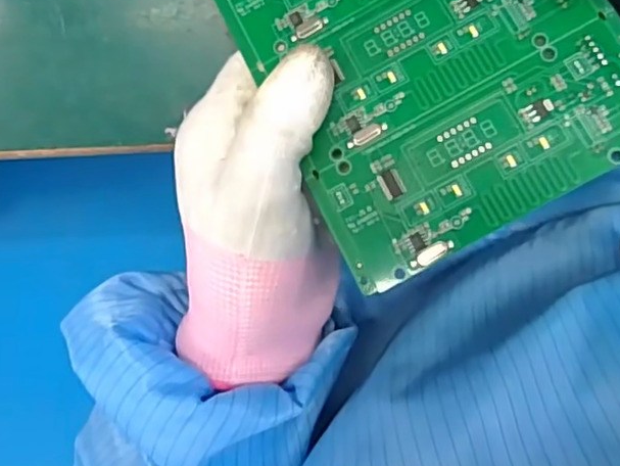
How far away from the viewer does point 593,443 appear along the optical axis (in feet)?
0.644

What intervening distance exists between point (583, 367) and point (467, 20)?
123mm

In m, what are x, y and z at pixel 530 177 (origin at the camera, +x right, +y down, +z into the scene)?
(0.072, -0.018, 0.202)

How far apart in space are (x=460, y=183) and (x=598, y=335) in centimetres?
7.0

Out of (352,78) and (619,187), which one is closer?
(352,78)

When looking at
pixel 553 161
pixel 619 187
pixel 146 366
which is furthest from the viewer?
pixel 619 187

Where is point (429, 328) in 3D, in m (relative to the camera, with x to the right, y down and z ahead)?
(0.050, 0.038, 0.265)

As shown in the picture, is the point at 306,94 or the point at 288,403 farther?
the point at 288,403

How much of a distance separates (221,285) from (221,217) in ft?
0.080

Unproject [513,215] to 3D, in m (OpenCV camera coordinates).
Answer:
(0.066, -0.006, 0.203)

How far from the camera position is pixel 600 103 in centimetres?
19.9

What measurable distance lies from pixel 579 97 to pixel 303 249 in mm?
106

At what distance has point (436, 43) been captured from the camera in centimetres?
21.3

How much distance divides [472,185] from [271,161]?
0.219 ft

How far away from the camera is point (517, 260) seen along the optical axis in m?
0.287

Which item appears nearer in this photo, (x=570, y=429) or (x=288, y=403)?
(x=570, y=429)

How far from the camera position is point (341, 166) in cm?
21.9

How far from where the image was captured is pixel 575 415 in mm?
204

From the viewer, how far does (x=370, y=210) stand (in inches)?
8.44

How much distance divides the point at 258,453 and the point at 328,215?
3.66 inches

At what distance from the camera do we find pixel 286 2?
228 millimetres

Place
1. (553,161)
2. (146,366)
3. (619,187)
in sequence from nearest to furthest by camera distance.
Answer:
1. (553,161)
2. (146,366)
3. (619,187)

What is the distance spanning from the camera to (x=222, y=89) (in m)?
0.228
